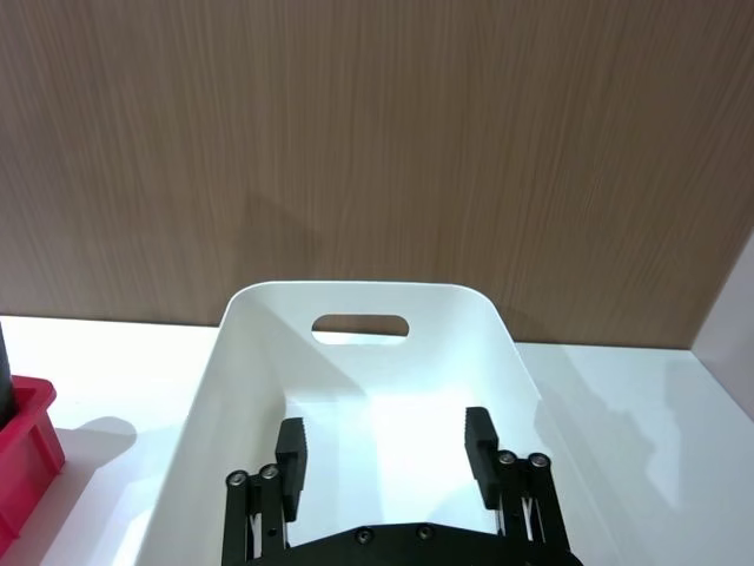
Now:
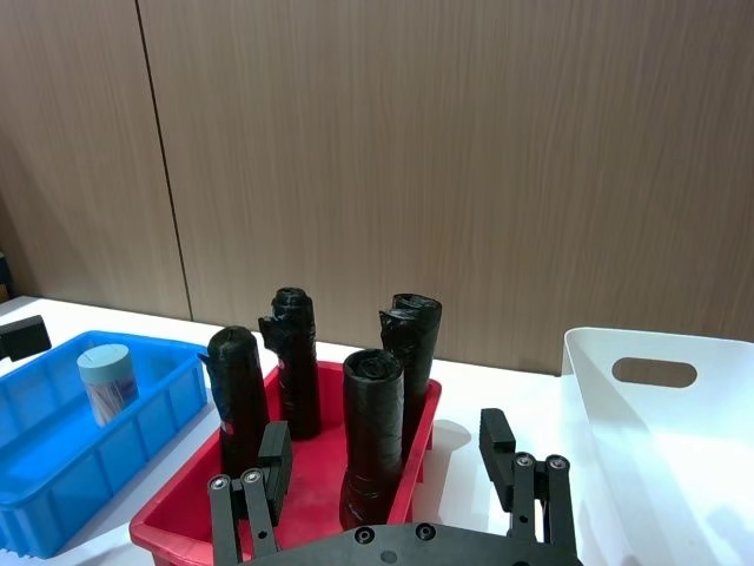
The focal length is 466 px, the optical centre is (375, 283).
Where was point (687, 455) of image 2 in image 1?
[400, 421]
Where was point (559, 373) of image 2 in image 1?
hidden
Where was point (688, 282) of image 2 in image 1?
[413, 209]
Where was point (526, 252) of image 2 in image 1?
[215, 178]
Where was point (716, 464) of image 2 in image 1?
[428, 426]
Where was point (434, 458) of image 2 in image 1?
[65, 483]
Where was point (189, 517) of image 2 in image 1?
out of view
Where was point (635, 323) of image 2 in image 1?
[362, 262]
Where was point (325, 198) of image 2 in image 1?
out of view
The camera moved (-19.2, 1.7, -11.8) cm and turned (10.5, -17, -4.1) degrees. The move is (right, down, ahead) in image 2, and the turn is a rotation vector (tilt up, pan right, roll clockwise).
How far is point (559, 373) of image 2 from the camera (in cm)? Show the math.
In image 1: hidden, so can't triangulate
Depth by eye ≈ 60.4 cm
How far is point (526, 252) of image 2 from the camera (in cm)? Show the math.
In image 1: (215, 178)
Lens distortion: small
With the camera's turn undone = (215, 178) rotated by (-10.5, 17, 4.1) degrees = (366, 263)
Shift in x = 366 - 526 = -160 px
Pixels from centre = 366 - 375 = -9 px
Depth = (focal length × move right - pixels from centre × move ahead) / shift = (466 × (-19.2) - (-9) × (-11.8)) / (-160) = (-8947.2 - 106.2) / (-160) = -9053.4 / (-160) = 56.6 cm
